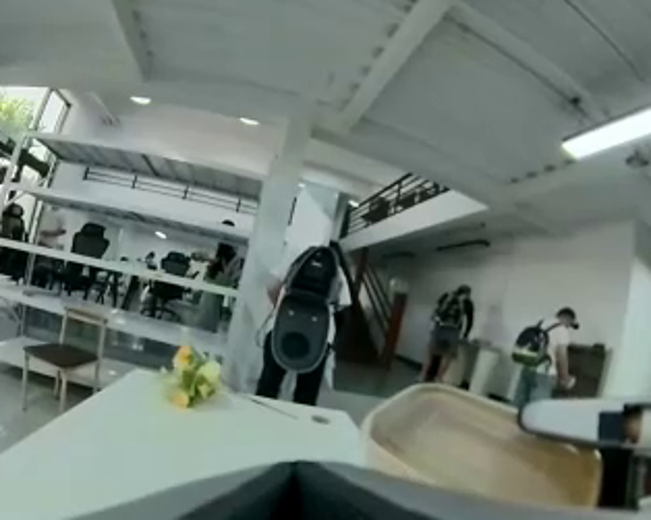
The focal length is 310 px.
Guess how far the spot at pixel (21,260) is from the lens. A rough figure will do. It's roughly 2.0 meters from the lens.
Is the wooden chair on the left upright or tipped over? Upright
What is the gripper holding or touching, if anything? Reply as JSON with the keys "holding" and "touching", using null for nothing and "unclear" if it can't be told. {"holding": null, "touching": "unclear"}
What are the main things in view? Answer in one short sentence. A white table with a small bunch of flowers, a beige tray, a wooden chair, white shelves, office chairs, a staircase and several people, some wearing backpacks.
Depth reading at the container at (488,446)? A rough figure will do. The camera is 0.2 meters from the container at (488,446).
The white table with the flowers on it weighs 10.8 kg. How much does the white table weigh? 10.8 kg
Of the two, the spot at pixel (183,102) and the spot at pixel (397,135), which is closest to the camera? Should be the spot at pixel (183,102).
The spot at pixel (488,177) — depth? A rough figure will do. I'd say 3.5 meters.
